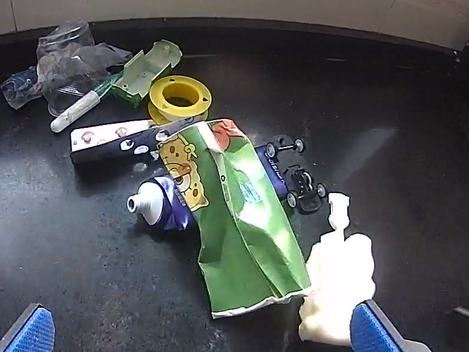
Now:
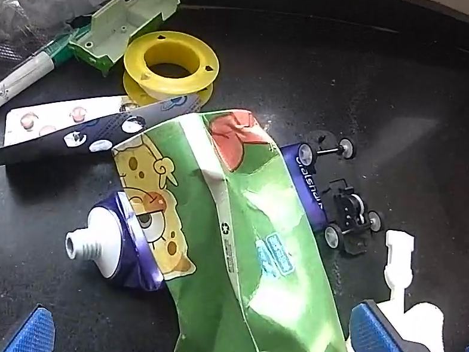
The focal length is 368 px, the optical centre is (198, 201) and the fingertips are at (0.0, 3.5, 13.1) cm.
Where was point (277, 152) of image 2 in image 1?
[250, 144]
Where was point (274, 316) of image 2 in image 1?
[253, 222]
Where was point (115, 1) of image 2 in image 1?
[138, 55]
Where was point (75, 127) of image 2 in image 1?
[122, 138]
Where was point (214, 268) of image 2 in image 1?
[218, 201]
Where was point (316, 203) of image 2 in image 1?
[280, 180]
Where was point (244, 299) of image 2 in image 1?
[236, 215]
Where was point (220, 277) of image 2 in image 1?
[222, 206]
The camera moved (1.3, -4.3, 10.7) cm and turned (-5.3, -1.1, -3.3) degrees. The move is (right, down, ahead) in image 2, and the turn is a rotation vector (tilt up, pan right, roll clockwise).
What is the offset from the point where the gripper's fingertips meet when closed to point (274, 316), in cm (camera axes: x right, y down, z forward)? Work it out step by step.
Match in image 1: (253, 222)
Lens distortion: small
Without the rotation = (253, 222) rotated by (5.3, 1.1, 3.3) degrees = (260, 191)
Shift in y = 191 - 316 = -125 px
Pixels from centre = 191 - 201 = -10 px
Depth = (focal length * move down - pixels from centre * move ahead) / shift = (368 * (-4.3) - (-10) * 10.7) / (-125) = (-1582.4 - (-107)) / (-125) = -1475.4 / (-125) = 11.8 cm
Right of the camera ~ 2.6 cm
Down from the camera ~ 3.9 cm
Offset = (right, down, depth) - fingertips = (2.6, 3.9, 11.8) - (0.0, 3.5, 13.1) = (2.6, 0.4, -1.3) cm
Would closing now pinch that exact spot? maybe
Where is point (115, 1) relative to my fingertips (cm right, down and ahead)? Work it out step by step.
Match in image 1: (138, 55)
Lens distortion: too large to triangulate
Estimated depth ~ 21.3 cm
Right of the camera ~ -5.5 cm
Down from the camera ~ -13.2 cm
Offset = (right, down, depth) - fingertips = (-5.5, -13.2, 21.3) - (0.0, 3.5, 13.1) = (-5.5, -16.7, 8.2) cm
Would closing now pinch that exact spot? no
